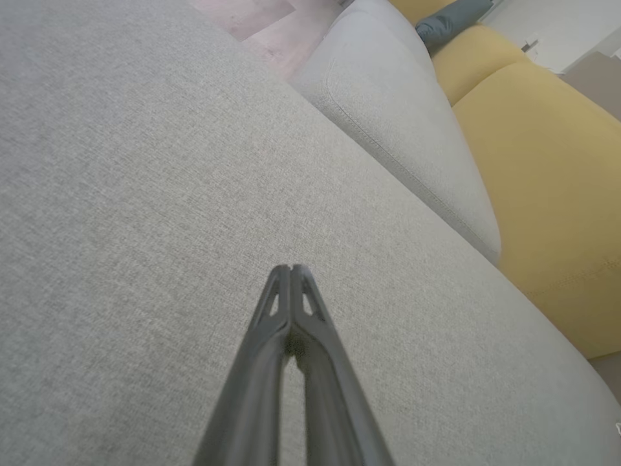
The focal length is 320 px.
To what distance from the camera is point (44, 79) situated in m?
0.160

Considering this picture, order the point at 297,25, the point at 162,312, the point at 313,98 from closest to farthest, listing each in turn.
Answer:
1. the point at 162,312
2. the point at 313,98
3. the point at 297,25

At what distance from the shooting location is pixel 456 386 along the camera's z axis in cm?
23.0

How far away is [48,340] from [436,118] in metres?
0.870

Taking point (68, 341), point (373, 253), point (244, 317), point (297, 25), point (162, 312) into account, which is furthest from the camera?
point (297, 25)

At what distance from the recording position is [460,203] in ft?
2.113

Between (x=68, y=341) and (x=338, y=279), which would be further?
(x=338, y=279)

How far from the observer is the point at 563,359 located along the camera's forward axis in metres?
0.420

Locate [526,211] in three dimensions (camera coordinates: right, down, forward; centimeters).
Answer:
(52.1, -5.2, 79.0)

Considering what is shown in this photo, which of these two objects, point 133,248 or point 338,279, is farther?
point 338,279

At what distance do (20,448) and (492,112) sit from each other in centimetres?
142.4

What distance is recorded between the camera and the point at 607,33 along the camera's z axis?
1416 millimetres

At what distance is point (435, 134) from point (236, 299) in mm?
674

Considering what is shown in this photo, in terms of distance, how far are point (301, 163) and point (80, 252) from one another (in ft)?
0.582

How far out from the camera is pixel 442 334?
10.00 inches

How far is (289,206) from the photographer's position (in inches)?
8.72

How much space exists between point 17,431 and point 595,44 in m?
2.118

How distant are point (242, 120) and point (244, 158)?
0.150 feet

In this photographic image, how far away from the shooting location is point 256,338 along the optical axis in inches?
2.84

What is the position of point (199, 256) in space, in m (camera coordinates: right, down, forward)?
(-0.057, 0.012, 0.158)

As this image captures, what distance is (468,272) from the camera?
0.365m

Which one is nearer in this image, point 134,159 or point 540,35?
point 134,159

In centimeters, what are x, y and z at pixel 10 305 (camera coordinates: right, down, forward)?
(-10.8, 2.6, 10.2)
